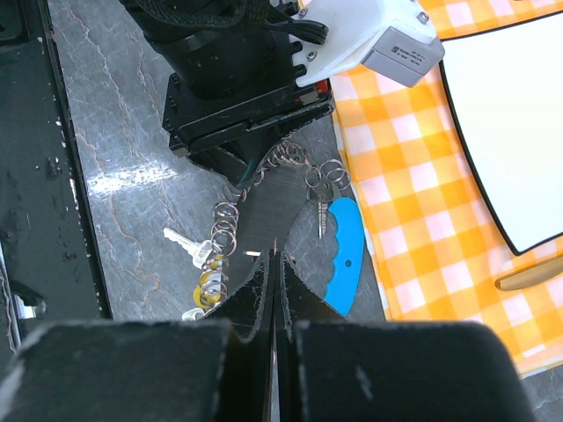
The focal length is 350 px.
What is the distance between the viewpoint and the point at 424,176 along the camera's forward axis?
32.7 cm

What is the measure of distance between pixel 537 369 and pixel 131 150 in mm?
426

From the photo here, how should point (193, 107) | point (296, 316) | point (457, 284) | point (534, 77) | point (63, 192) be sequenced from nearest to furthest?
point (296, 316) → point (193, 107) → point (63, 192) → point (457, 284) → point (534, 77)

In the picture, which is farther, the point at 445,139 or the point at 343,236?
the point at 445,139

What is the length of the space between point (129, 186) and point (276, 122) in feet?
0.532

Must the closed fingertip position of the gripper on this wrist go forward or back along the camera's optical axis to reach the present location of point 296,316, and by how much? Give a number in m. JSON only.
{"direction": "back", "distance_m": 0.068}

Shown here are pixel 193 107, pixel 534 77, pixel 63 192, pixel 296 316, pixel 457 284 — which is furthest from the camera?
pixel 534 77

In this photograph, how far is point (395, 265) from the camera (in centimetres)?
31.3

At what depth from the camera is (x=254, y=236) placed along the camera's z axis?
0.989 ft

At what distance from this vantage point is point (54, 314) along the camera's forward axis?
27.1 centimetres

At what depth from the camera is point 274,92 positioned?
0.561 ft

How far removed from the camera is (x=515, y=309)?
328 mm

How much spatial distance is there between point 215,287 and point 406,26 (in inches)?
9.11

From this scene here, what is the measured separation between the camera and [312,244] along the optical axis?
30.9cm

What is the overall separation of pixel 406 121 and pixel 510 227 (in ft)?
0.453

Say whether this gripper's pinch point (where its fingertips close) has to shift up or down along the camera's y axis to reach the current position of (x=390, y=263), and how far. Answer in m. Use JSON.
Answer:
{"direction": "down", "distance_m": 0.026}

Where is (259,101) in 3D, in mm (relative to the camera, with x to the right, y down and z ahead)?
(-10, -56, 174)

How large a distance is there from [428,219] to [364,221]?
64 mm

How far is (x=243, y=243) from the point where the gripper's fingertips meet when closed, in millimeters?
153

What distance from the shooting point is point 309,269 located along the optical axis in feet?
1.006

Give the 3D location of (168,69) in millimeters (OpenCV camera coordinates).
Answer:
(-100, -128, 305)

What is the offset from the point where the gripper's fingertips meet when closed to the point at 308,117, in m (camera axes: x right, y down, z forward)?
(0.018, -0.075, 0.048)

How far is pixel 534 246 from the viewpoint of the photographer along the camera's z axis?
0.318 m

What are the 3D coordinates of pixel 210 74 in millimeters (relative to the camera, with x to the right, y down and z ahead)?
(-34, -68, 169)

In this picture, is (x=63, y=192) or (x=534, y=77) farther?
(x=534, y=77)

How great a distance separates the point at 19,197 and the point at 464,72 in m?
0.411

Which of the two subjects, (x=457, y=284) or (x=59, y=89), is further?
(x=457, y=284)
